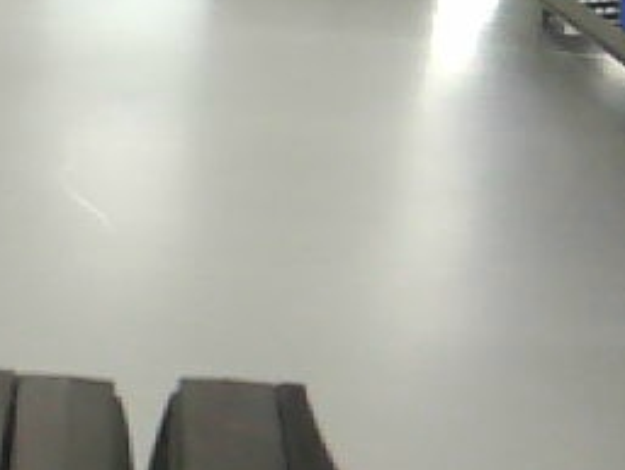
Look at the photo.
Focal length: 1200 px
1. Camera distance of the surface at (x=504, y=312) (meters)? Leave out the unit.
2.26
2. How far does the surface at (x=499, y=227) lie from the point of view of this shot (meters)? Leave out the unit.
2.63
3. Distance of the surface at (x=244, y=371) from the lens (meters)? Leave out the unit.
1.98
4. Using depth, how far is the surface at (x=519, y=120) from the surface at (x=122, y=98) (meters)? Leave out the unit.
1.06
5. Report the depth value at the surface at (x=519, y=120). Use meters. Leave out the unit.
3.35
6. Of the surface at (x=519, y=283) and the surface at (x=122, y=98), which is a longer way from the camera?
surface at (x=122, y=98)
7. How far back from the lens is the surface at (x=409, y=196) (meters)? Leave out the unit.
2.73
